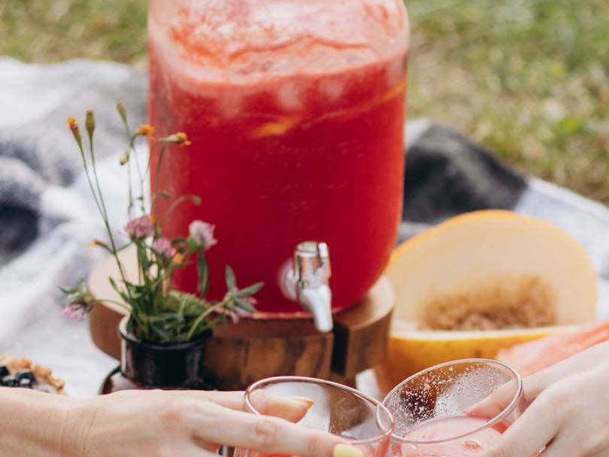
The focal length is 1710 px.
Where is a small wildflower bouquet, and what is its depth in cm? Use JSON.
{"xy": [156, 252], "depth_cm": 102.4}
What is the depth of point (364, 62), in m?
1.07
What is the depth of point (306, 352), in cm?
111.8
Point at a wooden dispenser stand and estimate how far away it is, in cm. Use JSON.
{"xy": [266, 337], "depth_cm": 110.9}
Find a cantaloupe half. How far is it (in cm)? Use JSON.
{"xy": [482, 274], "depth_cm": 131.7}
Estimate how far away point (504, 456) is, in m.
0.83
